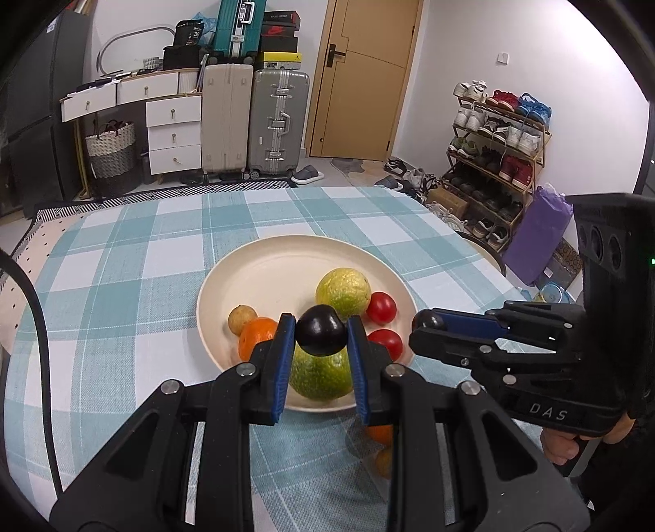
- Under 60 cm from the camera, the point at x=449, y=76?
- no
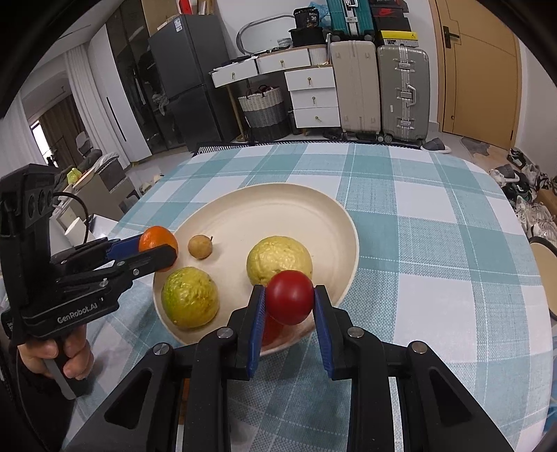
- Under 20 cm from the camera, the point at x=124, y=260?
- yes
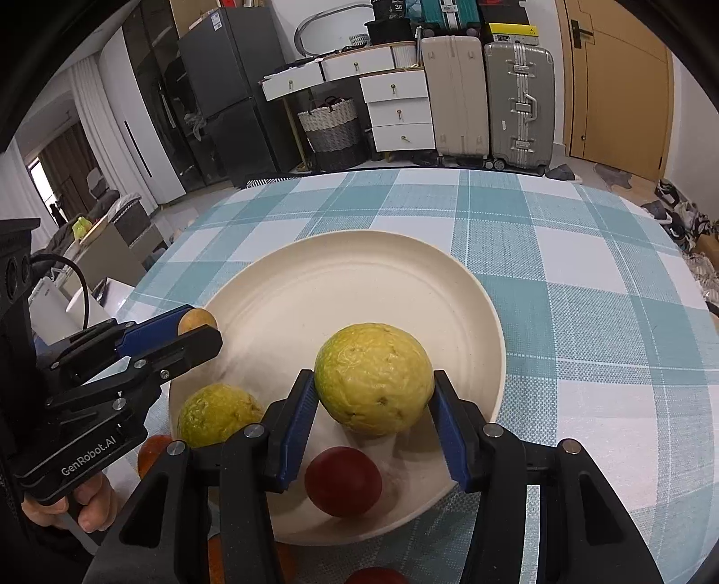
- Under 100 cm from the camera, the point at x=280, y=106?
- no
